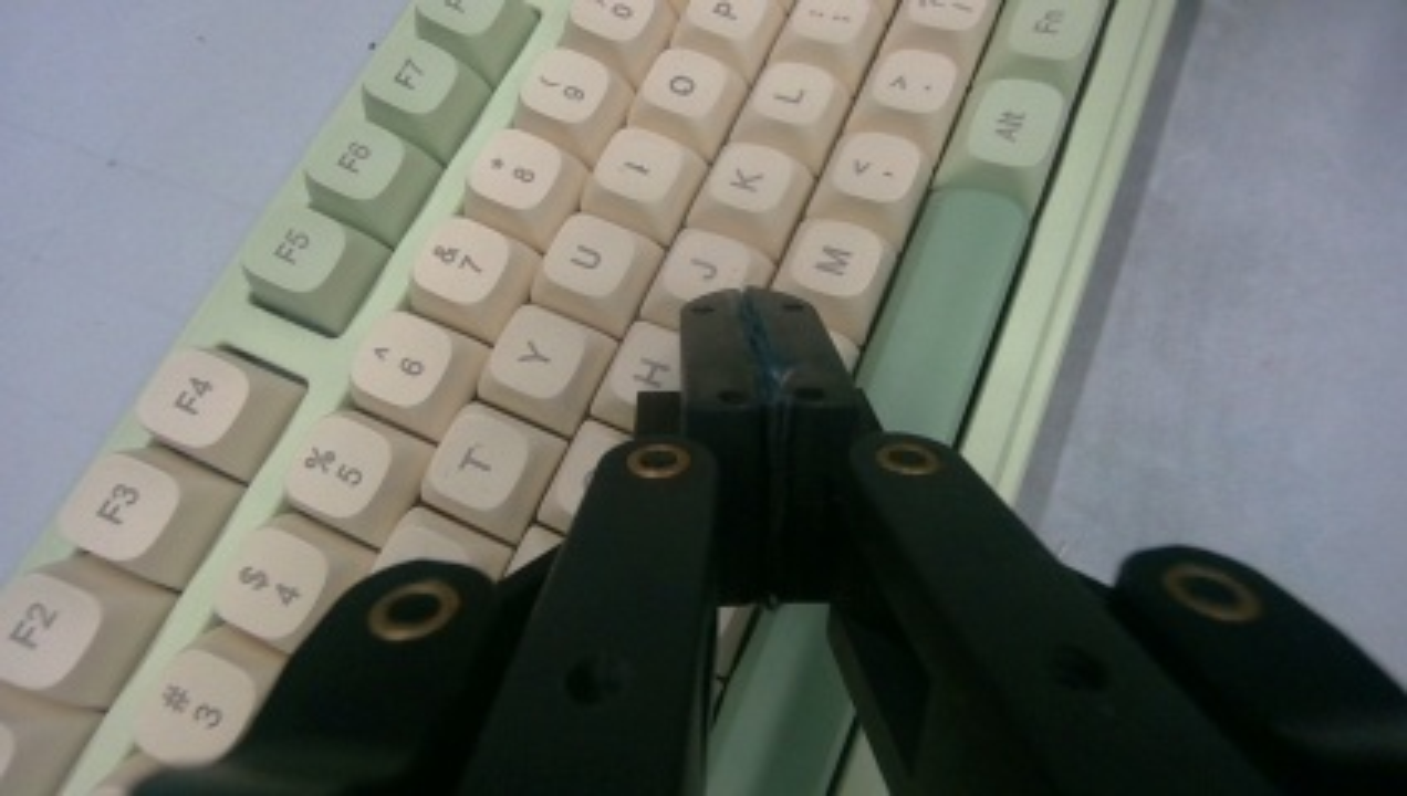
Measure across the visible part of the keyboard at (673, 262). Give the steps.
Actual size: about 18.5 cm
Endpoints: (99, 453), (1138, 108)
Size in pixels = sqrt((1138 - 99)^2 + (453 - 108)^2) = 1095 px
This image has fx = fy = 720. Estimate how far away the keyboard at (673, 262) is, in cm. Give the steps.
Depth = focal length * actual size / size in pixels = 720 * 18.5 / 1095 = 12.2 cm
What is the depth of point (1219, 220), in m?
0.14
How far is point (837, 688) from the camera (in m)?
0.10
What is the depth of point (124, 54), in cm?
19.7
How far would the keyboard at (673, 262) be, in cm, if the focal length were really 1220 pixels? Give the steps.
Depth = focal length * actual size / size in pixels = 1220 * 18.5 / 1095 = 20.6 cm
